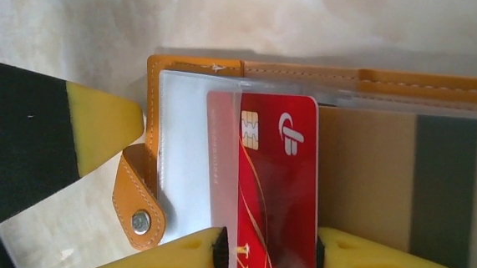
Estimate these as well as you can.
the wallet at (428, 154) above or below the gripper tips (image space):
above
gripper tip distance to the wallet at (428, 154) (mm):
49
